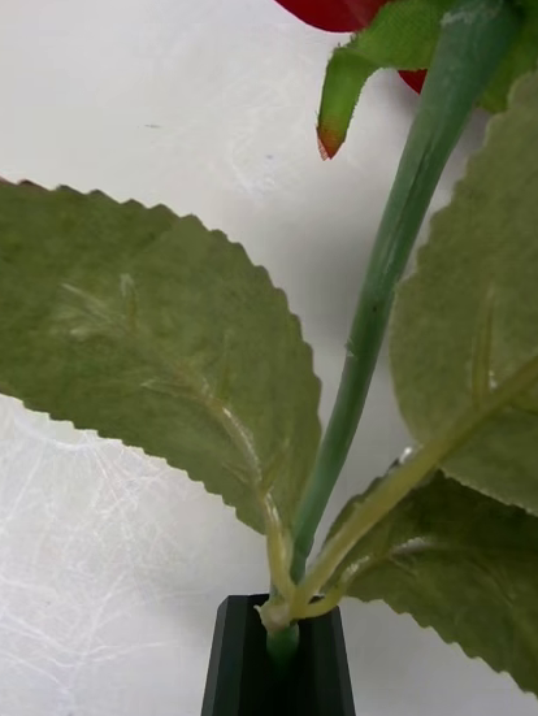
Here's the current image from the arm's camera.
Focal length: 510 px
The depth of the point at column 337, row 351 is fifteen centimetres.
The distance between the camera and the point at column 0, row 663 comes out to fifteen centimetres.
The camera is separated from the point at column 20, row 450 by fifteen centimetres.
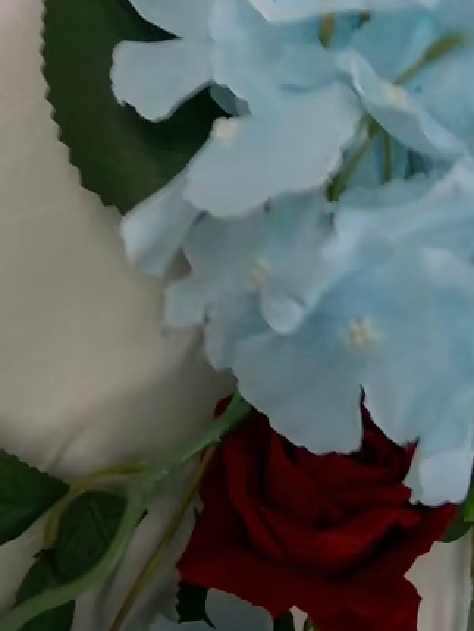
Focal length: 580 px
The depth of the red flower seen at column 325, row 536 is seventeen centimetres.
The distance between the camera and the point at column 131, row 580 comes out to twenty-two centimetres.
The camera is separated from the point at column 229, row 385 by twenty-one centimetres.
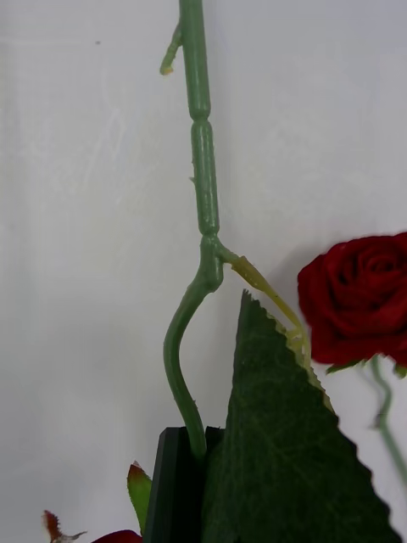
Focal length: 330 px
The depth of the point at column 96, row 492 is nineteen centimetres.
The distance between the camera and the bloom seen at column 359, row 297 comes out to seventeen centimetres.
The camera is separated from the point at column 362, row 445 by twenty-five centimetres.
